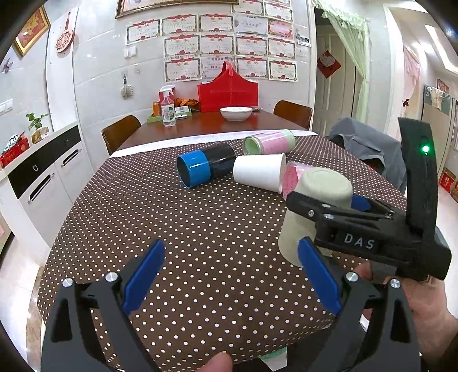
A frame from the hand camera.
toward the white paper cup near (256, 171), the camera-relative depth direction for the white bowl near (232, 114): closer
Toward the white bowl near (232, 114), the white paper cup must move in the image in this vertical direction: up.
